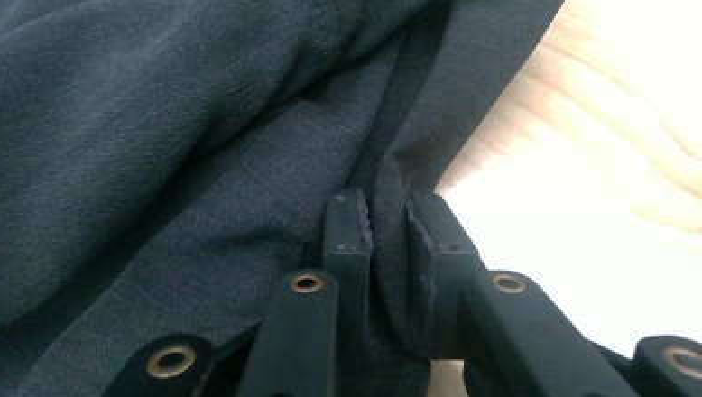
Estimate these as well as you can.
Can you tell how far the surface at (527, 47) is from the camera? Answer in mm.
96mm
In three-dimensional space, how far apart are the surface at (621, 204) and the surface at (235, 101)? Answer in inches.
4.3in
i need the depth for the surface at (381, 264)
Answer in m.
0.085m
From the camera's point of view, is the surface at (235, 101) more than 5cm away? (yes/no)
yes
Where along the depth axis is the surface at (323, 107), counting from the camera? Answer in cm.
10.4cm
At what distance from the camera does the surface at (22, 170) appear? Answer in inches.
3.6in
